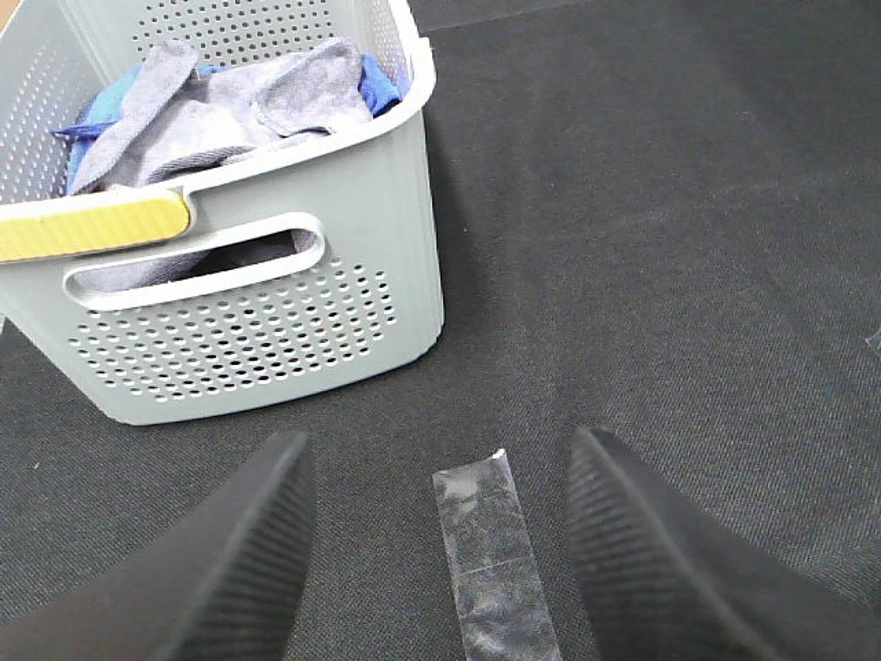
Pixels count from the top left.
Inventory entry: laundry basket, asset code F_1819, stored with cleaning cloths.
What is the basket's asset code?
F_1819

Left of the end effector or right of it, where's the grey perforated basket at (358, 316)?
Left.

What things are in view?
A pale grey basket with a yellow strip, grey and blue cloths, a black fabric surface, a strip of dark tape and two gripper fingers are in view.

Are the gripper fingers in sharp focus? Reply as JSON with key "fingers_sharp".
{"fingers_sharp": false}

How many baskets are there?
There is one basket.

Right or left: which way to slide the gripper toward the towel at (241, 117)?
Left.

